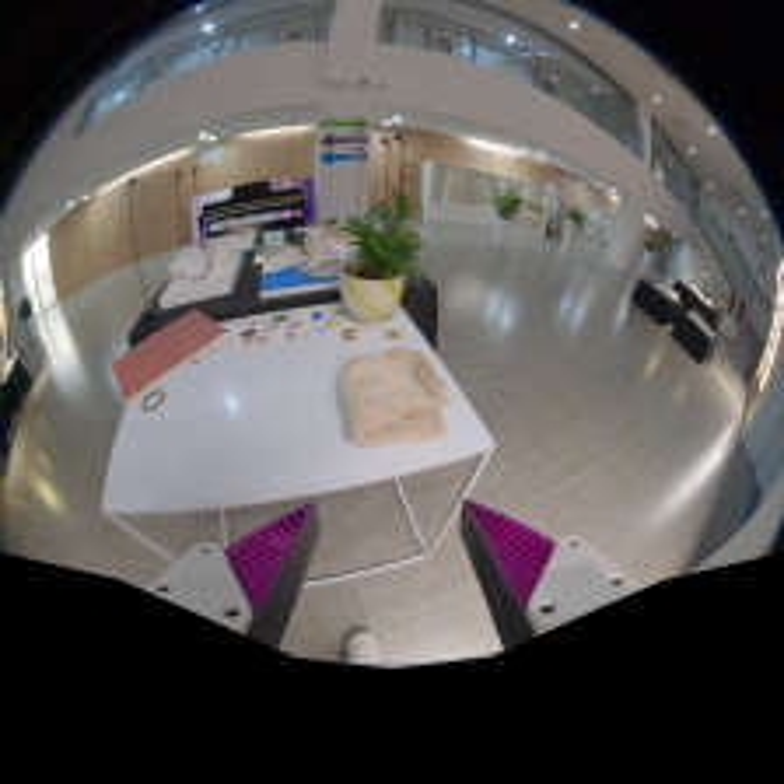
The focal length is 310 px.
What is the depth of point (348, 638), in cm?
78.5
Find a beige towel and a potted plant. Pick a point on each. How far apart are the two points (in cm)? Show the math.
Beige towel: pixel (397, 397), depth ≈ 57.9 cm
Potted plant: pixel (386, 250), depth ≈ 70.3 cm
Gap in the image plane ≈ 36.0 cm
Depth gap = 70.3 - 57.9 = 12.4 cm
Total distance = sqrt(gap in the image plane^2 + depth gap^2) = sqrt(36.0^2 + 12.4^2) = 38.1 cm
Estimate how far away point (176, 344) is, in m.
0.718
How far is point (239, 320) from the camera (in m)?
0.834
